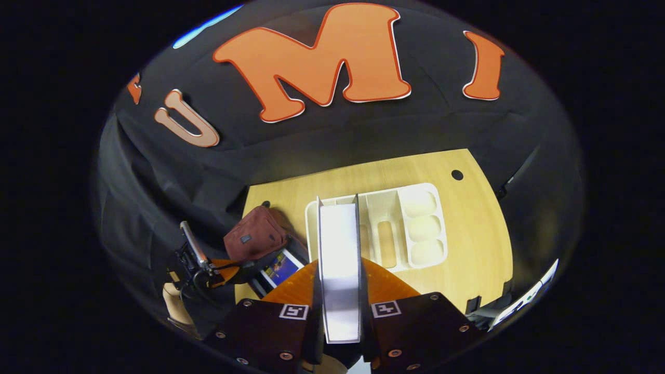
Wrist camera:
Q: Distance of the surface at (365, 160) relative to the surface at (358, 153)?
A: 6.7 cm
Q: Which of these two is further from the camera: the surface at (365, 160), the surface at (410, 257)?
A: the surface at (365, 160)
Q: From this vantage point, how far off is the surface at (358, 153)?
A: 55.1 cm
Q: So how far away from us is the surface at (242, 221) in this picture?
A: 55.8 cm
